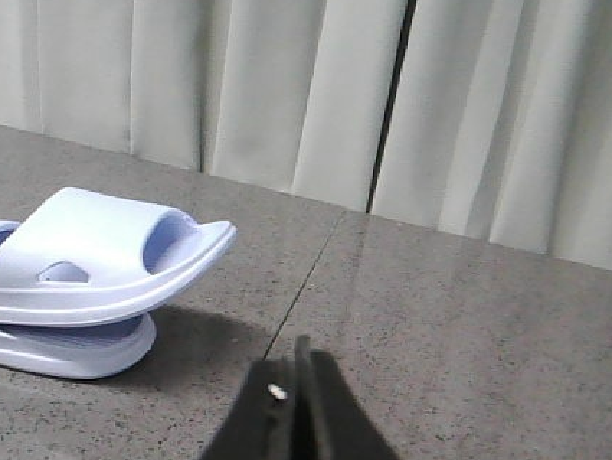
What depth would a depth sensor at the camera report for pixel <467, 206> (centimetres)? Round it. Just the number. Answer: 76
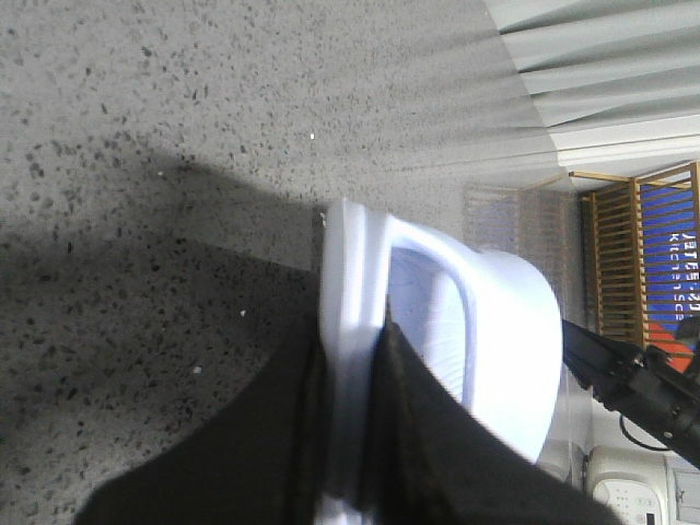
What depth would a depth sensor at the camera report for pixel <190, 131> (centimetres)? Round it. Just the number. Answer: 18
